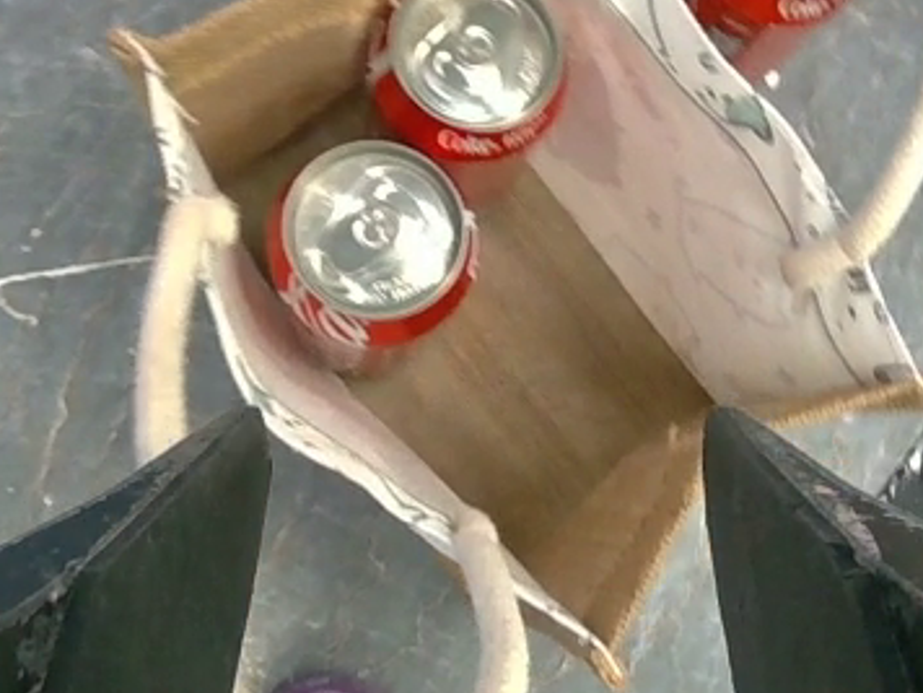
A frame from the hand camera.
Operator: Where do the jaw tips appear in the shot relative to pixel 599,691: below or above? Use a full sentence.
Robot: The jaw tips appear above pixel 599,691 in the shot.
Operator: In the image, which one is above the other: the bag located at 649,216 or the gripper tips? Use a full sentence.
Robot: The bag located at 649,216 appears above the gripper tips in the image.
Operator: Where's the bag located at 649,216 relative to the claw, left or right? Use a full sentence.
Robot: To bring the tool in line with the bag located at 649,216, nudge it right.
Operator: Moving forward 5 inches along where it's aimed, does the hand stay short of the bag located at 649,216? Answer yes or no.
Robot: Yes
